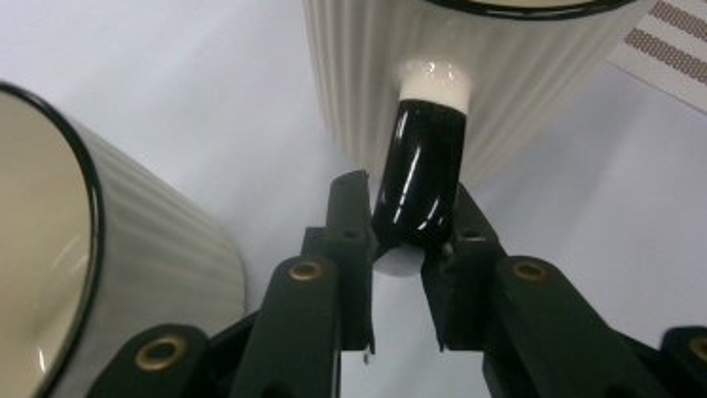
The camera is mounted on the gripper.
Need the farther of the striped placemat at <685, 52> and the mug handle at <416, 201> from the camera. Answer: The striped placemat
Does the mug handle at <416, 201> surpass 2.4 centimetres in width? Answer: No
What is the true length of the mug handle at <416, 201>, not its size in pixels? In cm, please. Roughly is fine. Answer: 3 centimetres
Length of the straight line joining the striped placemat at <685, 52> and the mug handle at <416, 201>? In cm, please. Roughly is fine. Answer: 20 centimetres
